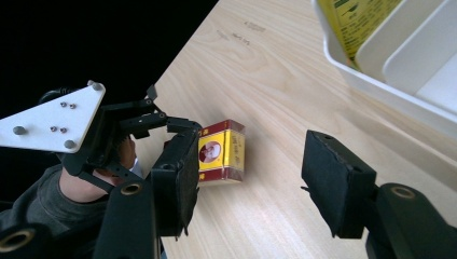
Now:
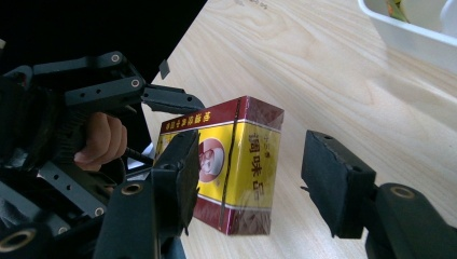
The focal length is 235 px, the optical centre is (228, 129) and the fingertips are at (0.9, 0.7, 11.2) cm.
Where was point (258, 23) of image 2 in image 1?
[241, 57]
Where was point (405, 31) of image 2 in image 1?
[360, 79]
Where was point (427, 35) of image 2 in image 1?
[375, 84]
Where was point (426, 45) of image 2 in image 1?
[376, 91]
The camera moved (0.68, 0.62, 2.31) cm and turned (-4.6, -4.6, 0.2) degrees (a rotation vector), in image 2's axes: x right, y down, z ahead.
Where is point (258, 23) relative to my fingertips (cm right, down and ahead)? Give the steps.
Same point in image 1: (241, 57)
Lens distortion: small, but the point shifts too little to triangulate reliably
Estimated depth: about 29.8 cm
Right of the camera = (x - centre x) * depth / focal length = (258 - 228) * 29.8 / 235 = 3.8 cm
Down from the camera = (y - centre y) * depth / focal length = (23 - 129) * 29.8 / 235 = -13.4 cm
From the fingertips = (right, down, depth) - fingertips = (3.8, -13.4, 29.8) - (0.9, 0.7, 11.2) = (2.9, -14.1, 18.6) cm
Would closing now pinch that exact spot? no
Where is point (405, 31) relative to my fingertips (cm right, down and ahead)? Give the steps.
Same point in image 1: (360, 79)
Lens distortion: small
Without the rotation = (360, 79) rotated by (4.6, 4.6, -0.2) degrees = (389, 55)
Shift in y = 55 - 31 = 24 px
Pixels from centre = 55 - 129 = -74 px
Depth = (focal length * move down - pixels from centre * move ahead) / shift = (235 * 0.62 - (-74) * 2.31) / 24 = (145.7 - (-170.94)) / 24 = 316.64 / 24 = 13.2 cm
Right of the camera: about 10.1 cm
Down from the camera: about -5.5 cm
From the fingertips = (right, down, depth) - fingertips = (10.1, -5.5, 13.2) - (0.9, 0.7, 11.2) = (9.2, -6.2, 2.0) cm
Would closing now pinch that exact spot? no
